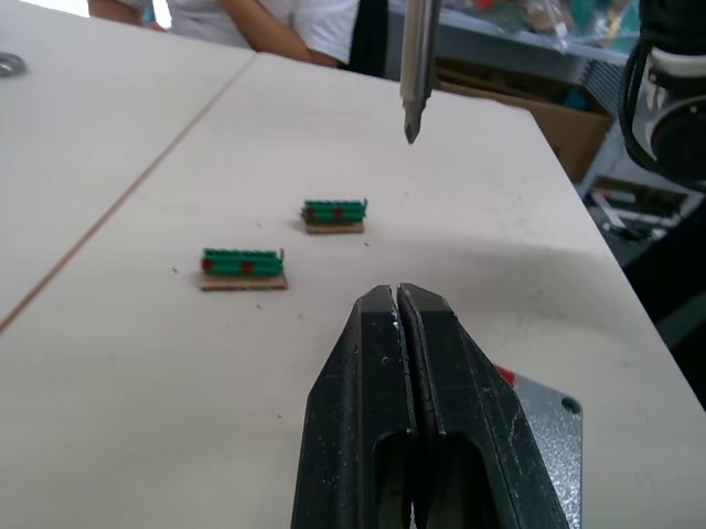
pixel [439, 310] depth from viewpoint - 8.0cm.
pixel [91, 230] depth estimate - 27.2cm.
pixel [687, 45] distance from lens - 26.7cm.
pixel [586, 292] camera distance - 32.2cm.
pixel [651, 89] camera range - 28.7cm.
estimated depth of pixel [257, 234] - 30.0cm.
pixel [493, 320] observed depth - 27.9cm.
